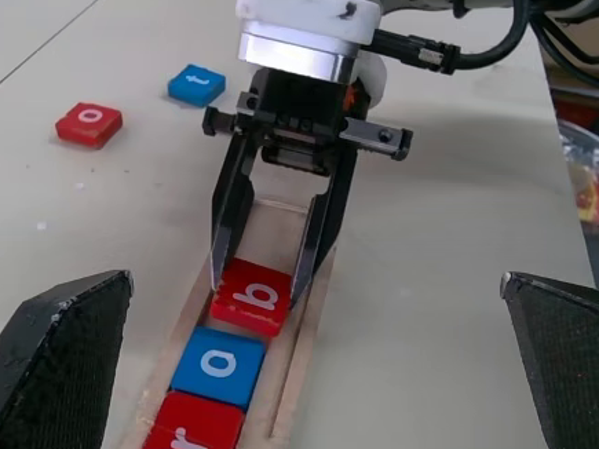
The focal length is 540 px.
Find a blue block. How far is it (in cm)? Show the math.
Pixel: (221, 362)
Edge pixels: (183, 356), (257, 376)
Size in pixels = √((257 - 183)² + (376 - 356)²) = 77 px
Physical size ≈ 3.1 cm
Distance = focal length · physical size / size in pixels = 540 · 3.1 / 77 = 21.7 cm
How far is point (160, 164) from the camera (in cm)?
30.9
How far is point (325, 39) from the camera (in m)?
0.192
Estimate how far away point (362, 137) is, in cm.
22.7
